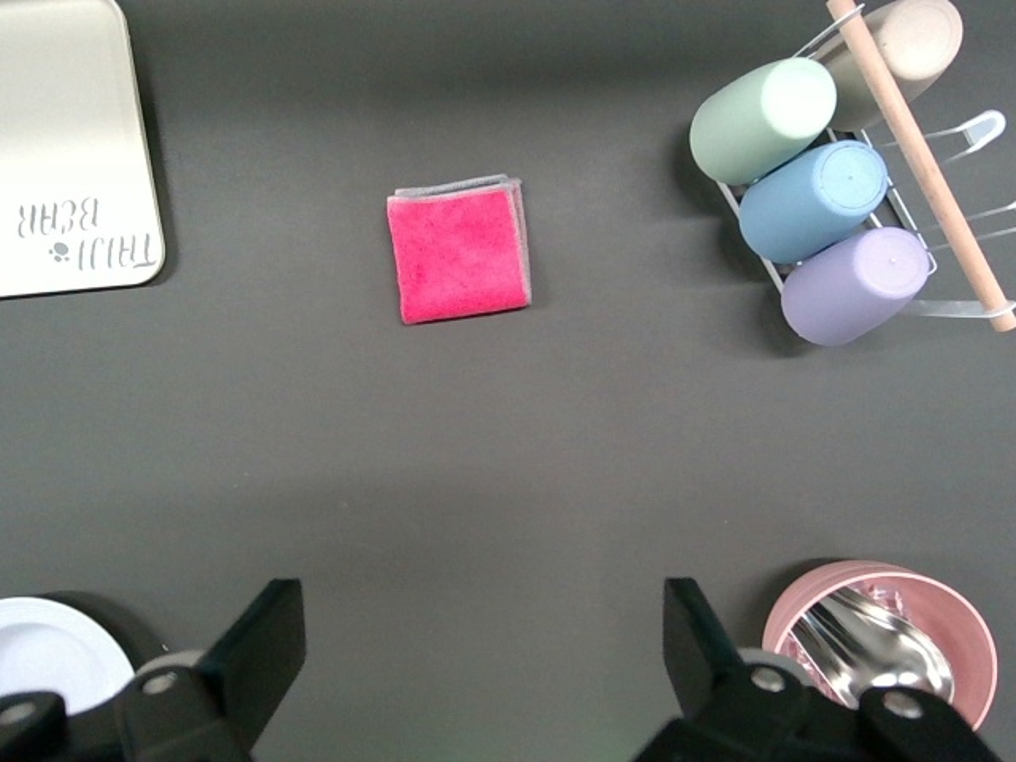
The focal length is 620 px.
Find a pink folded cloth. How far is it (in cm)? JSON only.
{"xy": [457, 251], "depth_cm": 56.4}
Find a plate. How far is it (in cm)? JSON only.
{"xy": [48, 651], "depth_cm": 64.4}
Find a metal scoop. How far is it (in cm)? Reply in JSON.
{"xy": [883, 638], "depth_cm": 57.6}
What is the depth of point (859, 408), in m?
0.591
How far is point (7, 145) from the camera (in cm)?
57.7
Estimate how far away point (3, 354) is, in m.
0.610
